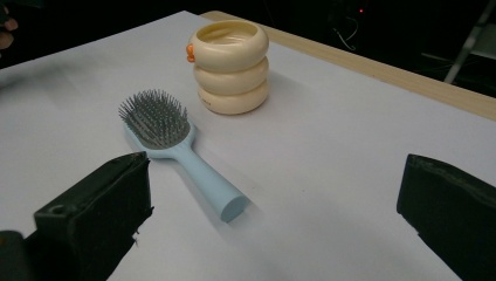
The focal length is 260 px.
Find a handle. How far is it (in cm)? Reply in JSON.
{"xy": [228, 201], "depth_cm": 22.2}
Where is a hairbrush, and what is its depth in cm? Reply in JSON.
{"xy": [159, 127], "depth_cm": 30.7}
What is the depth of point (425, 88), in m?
0.395
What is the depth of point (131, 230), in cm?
7.5
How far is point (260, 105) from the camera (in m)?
0.367
